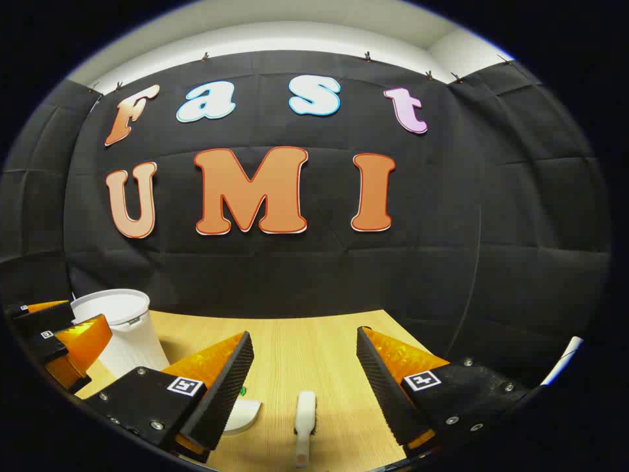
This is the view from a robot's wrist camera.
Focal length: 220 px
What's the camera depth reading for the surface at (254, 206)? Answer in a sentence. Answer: The camera is 603 mm from the surface at (254, 206).
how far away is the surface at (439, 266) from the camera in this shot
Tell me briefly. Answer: Estimated at 765 mm.
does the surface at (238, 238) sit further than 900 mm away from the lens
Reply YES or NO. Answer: NO
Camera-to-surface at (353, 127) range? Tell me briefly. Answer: 655 mm.
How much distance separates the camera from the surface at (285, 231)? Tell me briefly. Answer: 638 mm or so.
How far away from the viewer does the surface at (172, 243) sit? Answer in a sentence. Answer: Its depth is about 565 mm.
